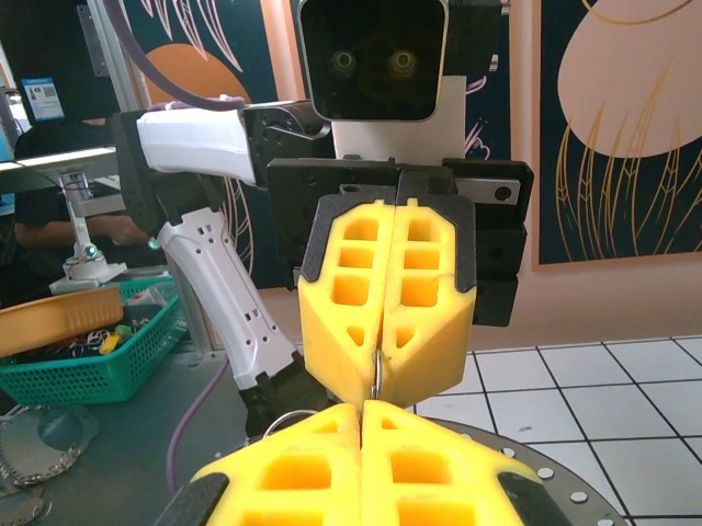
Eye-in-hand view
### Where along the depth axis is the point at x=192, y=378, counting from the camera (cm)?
I'd estimate 75.3 centimetres.

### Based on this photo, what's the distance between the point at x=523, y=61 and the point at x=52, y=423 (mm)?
That's roughly 892 millimetres.

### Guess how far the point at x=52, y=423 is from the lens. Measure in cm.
Roughly 65.9 centimetres.

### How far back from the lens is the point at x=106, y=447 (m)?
Its depth is about 0.618 metres.

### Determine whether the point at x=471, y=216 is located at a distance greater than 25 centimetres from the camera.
no

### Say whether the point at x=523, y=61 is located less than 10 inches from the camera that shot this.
no

